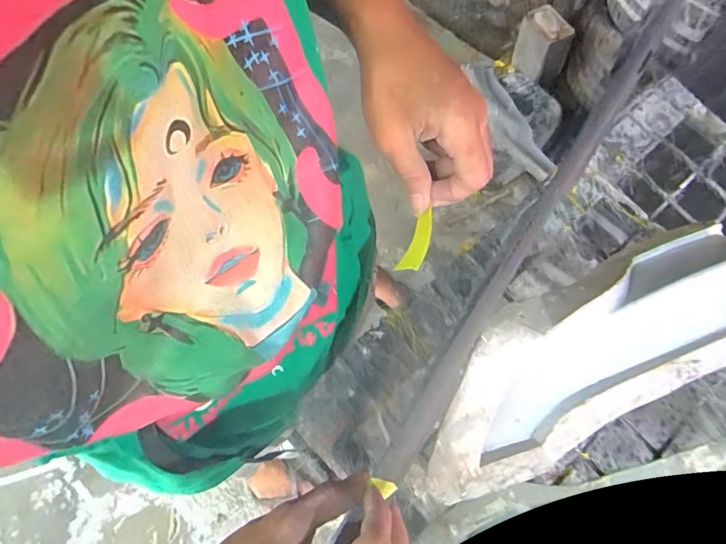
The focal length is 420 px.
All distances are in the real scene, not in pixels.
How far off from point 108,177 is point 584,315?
0.346 m

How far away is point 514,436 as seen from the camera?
375 millimetres

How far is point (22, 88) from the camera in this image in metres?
0.140

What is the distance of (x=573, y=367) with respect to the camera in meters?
0.368

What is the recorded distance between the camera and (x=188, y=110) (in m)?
0.215

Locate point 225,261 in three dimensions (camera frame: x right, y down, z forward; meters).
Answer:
(-0.086, -0.007, 0.279)

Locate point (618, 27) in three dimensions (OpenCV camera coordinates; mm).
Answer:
(742, -709, 1166)

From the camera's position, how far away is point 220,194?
26.1 cm

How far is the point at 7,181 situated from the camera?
0.498 feet

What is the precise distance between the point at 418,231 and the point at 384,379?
6.02 inches

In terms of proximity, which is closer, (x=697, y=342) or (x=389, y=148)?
(x=389, y=148)

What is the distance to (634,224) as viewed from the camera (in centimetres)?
44.3

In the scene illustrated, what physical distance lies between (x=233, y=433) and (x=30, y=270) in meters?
0.240

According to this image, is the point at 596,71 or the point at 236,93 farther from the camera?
the point at 596,71

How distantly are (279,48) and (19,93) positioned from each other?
0.470 ft

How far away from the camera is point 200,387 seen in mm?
273

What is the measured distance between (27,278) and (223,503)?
1.106 m

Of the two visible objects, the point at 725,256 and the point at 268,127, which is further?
the point at 725,256

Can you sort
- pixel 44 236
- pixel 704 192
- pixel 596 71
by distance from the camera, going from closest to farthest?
pixel 44 236 → pixel 704 192 → pixel 596 71

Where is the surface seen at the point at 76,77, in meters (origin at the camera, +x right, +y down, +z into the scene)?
(-0.095, -0.065, 0.152)

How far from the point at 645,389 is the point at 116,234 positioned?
0.425m

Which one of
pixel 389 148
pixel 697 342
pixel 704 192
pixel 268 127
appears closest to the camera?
pixel 268 127

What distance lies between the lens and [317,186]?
29.2cm
